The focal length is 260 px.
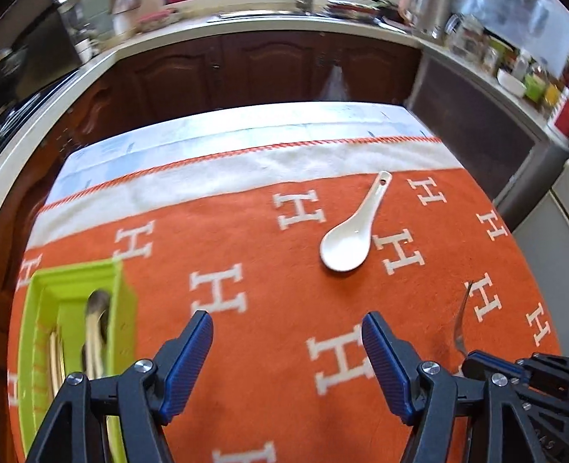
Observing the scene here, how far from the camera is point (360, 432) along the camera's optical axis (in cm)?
13.9

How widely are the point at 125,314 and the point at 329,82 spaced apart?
941 millimetres

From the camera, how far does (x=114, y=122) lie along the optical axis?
61.2 centimetres

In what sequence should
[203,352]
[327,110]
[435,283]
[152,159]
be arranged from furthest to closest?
[327,110], [152,159], [435,283], [203,352]

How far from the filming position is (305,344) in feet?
0.594

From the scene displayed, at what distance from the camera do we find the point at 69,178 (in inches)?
11.78

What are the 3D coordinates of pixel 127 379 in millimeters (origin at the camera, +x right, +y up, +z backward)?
(-52, -47, -62)

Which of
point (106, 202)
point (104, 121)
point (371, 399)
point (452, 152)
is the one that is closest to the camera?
point (371, 399)

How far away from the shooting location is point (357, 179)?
29.1 cm

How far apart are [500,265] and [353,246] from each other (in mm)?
201

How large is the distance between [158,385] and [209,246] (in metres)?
0.171

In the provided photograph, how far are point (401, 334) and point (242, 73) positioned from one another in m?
0.871

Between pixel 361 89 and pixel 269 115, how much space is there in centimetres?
69.1

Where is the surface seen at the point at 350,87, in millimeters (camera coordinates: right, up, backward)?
(252, 556, -852)

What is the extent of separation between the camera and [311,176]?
0.289 metres

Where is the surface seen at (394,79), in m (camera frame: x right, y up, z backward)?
(0.436, 0.621, -0.832)

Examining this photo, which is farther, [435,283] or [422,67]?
[422,67]

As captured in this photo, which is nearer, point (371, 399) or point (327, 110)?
point (371, 399)

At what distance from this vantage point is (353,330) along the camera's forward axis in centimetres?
18.8

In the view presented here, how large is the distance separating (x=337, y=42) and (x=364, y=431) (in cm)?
99.2

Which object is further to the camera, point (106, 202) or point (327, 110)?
point (327, 110)

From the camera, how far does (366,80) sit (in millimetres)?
834

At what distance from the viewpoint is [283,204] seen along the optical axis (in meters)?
0.261
